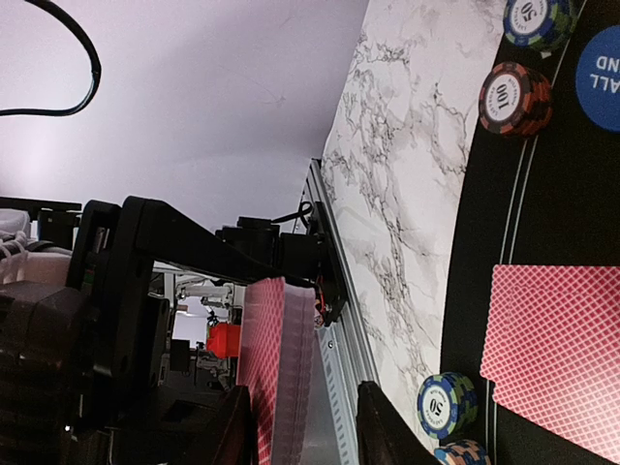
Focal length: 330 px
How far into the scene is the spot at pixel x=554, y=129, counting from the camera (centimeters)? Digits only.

12.4

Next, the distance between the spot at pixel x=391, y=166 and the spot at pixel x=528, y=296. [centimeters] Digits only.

19.5

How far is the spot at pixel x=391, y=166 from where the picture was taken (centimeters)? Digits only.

30.4

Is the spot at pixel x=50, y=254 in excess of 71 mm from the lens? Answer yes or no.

yes

